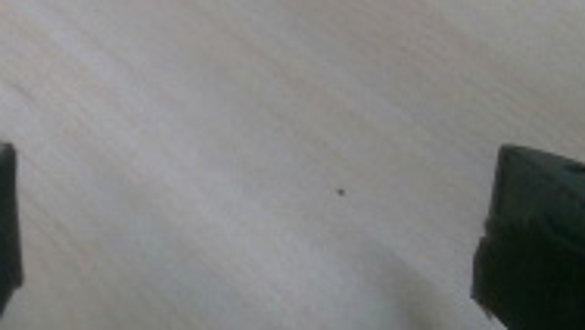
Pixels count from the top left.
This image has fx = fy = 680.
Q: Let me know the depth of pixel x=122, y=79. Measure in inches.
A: 5.4 inches
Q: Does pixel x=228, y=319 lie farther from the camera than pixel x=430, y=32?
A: no
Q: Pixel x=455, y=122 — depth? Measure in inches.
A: 5.7 inches
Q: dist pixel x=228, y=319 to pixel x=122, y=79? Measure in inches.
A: 2.1 inches
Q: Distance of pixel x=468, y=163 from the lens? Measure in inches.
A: 5.5 inches
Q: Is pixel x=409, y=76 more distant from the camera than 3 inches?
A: yes
